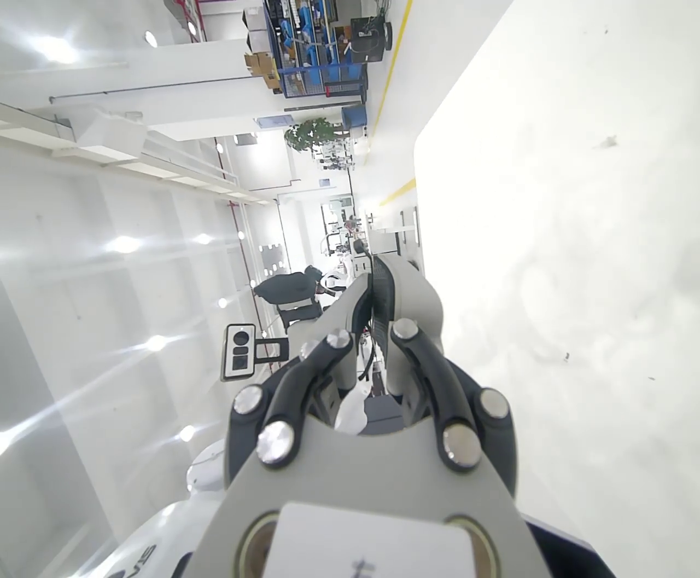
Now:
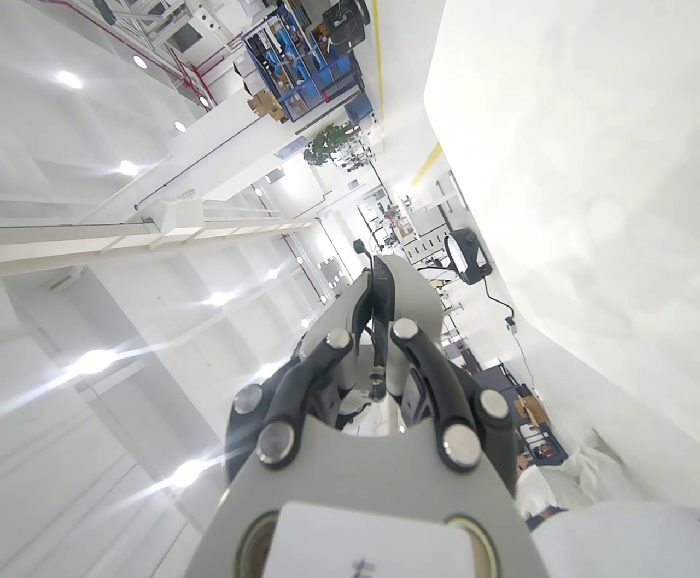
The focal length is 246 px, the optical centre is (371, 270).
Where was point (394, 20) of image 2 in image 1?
[410, 61]
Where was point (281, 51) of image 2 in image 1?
[298, 27]
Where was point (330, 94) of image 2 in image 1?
[332, 90]
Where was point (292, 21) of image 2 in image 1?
[320, 7]
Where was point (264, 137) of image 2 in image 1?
[249, 98]
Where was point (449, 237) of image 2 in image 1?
hidden
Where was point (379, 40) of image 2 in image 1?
[393, 68]
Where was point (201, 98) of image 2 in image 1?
[190, 24]
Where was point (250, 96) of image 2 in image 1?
[250, 52]
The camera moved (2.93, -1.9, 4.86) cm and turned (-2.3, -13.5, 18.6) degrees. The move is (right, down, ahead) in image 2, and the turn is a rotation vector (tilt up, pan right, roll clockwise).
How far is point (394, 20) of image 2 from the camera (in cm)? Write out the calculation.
In image 1: (410, 61)
Lens distortion: small
Without the rotation = (410, 61) rotated by (2.3, 13.5, -18.6) degrees = (396, 25)
Disparity in y = 25 − 20 = 5 px, too small to triangulate
Estimated depth ≈ 214.9 cm
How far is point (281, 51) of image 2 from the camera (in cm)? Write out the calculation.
In image 1: (298, 27)
Lens distortion: small
Without the rotation = (298, 27) rotated by (2.3, 13.5, -18.6) degrees = (284, 52)
Disparity in x = 284 − 281 = 3 px, too small to triangulate
Estimated depth ≈ 364.8 cm
